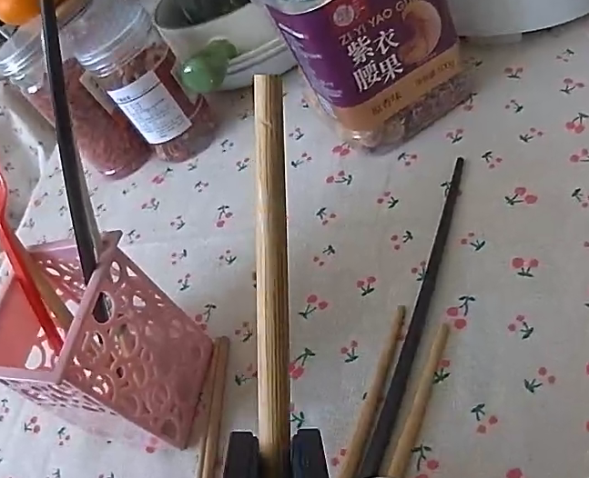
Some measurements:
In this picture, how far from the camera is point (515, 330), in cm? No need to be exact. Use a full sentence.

The camera is separated from point (515, 330) by 24 cm.

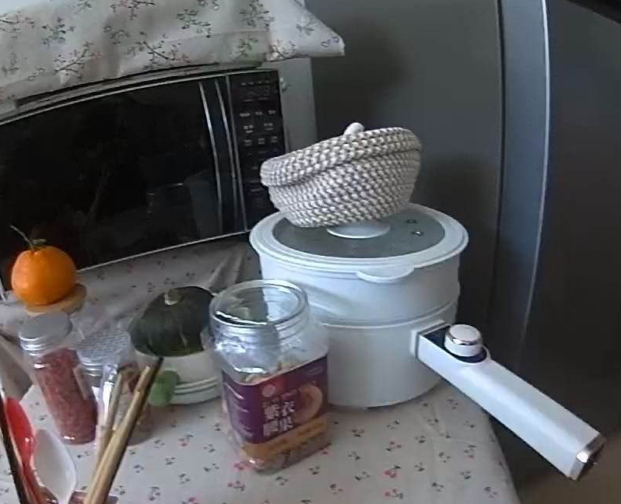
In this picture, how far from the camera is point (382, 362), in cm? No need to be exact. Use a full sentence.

The camera is separated from point (382, 362) by 46 cm.

